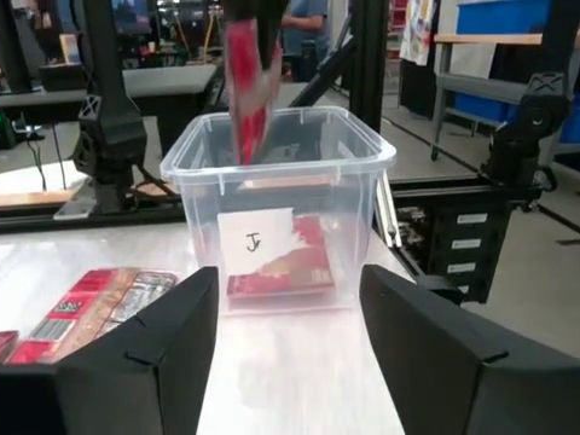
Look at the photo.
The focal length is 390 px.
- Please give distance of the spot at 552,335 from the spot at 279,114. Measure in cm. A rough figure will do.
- 167 centimeters.
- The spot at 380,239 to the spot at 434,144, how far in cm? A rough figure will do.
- 364 centimeters.
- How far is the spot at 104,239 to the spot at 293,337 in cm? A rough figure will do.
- 31 centimeters.
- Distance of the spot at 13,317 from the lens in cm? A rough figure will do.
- 36 centimeters.
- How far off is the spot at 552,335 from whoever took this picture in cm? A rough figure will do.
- 164 centimeters.
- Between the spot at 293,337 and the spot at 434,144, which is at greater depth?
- The spot at 434,144.
